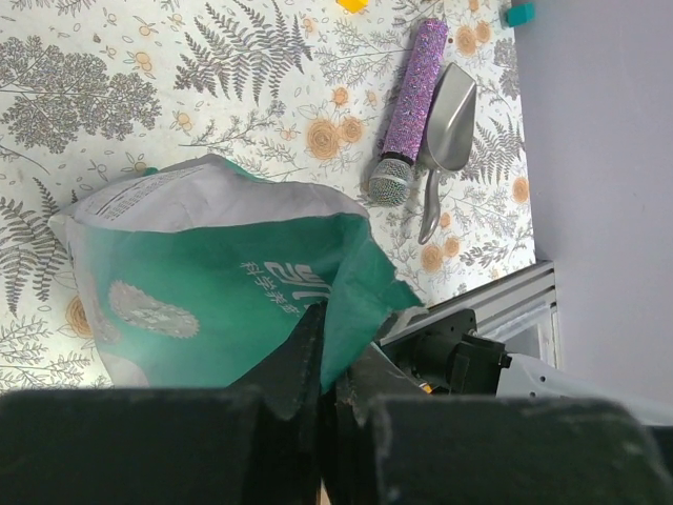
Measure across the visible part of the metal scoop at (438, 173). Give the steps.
Actual size ≈ 22.9 cm
Opposite edges: (421, 243), (465, 72)
Size in pixels = √((465 - 421)² + (243 - 72)²) = 177 px
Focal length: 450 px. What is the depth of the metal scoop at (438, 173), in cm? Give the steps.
Depth = focal length · actual size / size in pixels = 450 · 22.9 / 177 = 58.2 cm
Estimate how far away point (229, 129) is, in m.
0.447
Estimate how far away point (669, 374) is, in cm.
66.3
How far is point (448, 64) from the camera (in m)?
0.585
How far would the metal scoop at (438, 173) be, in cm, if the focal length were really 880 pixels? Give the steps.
Depth = focal length · actual size / size in pixels = 880 · 22.9 / 177 = 113.9 cm
